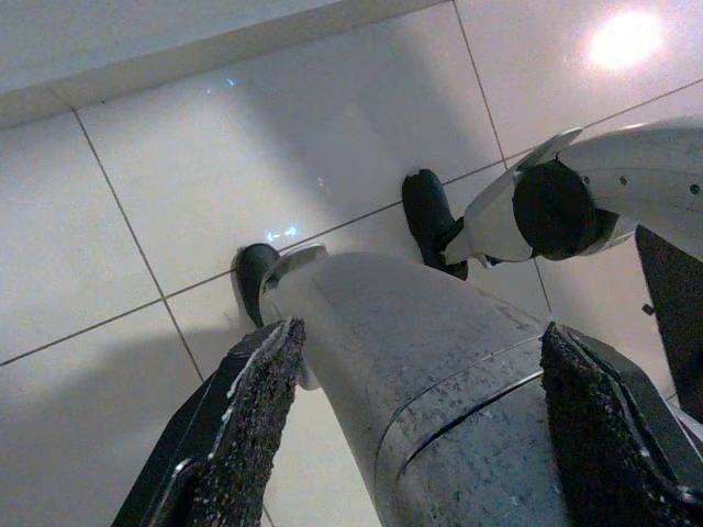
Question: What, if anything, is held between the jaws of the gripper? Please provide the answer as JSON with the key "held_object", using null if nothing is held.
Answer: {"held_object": null}

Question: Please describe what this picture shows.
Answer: The picture is a downward view past two dark, rough-surfaced gripper jaws, showing pale, scuffed robot limbs with black feet standing on glossy, light-coloured tiles.

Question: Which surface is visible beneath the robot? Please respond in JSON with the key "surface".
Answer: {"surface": "pale tiled floor"}

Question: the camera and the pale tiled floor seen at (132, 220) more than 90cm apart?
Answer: No.

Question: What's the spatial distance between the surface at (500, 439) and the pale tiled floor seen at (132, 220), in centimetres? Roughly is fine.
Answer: My estimate is 57cm.

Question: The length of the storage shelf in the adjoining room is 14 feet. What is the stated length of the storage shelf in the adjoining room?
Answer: 14 feet

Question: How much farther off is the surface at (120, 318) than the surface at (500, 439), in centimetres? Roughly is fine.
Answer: 47cm farther.

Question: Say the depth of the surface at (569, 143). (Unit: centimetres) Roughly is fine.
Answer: Somewhere near 37cm.

